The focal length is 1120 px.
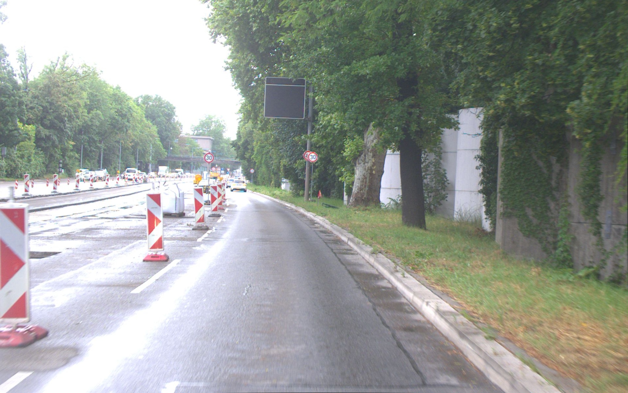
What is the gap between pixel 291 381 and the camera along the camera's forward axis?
8467 millimetres

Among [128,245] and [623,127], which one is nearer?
[623,127]

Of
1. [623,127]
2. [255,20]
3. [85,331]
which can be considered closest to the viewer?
[85,331]

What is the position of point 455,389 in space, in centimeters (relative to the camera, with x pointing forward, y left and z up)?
(821, -105, -143)

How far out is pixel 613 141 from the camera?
56.3ft

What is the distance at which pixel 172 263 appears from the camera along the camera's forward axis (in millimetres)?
19810

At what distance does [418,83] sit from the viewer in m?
31.9

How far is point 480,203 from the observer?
1599 inches

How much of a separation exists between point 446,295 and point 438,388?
525cm

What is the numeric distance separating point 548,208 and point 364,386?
17363 mm

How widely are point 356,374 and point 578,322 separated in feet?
9.89

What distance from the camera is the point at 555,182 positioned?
81.3 ft

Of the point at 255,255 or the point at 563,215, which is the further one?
the point at 563,215

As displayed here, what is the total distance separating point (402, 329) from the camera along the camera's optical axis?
11419 millimetres

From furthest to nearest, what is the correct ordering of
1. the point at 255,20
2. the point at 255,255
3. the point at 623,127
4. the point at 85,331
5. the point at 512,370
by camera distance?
1. the point at 255,20
2. the point at 255,255
3. the point at 623,127
4. the point at 85,331
5. the point at 512,370

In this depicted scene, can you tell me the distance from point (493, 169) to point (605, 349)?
77.6ft

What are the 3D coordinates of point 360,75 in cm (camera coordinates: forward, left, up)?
(3075, -134, 320)

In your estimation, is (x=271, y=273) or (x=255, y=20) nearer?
(x=271, y=273)

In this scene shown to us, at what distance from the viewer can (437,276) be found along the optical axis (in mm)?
16038

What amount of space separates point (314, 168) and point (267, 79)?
6.60 m

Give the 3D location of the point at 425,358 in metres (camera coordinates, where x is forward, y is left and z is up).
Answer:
(9.59, -0.97, -1.41)

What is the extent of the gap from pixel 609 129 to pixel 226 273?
6.30 meters

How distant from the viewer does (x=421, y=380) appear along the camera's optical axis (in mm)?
8485
